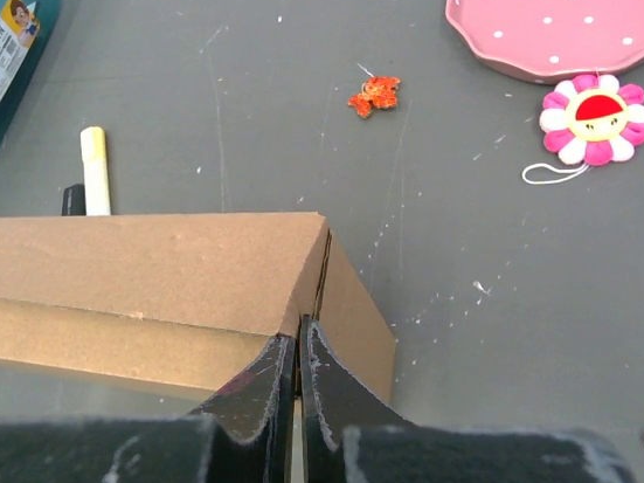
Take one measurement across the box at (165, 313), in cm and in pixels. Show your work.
Actual size ≈ 7.2 cm
Endpoints: (164, 393), (167, 215)
Size in the image = √((167 - 164)² + (393 - 215)²) = 178 px
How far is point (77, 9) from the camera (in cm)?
59.5
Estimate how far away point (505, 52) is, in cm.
36.8
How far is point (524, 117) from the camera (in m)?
0.35
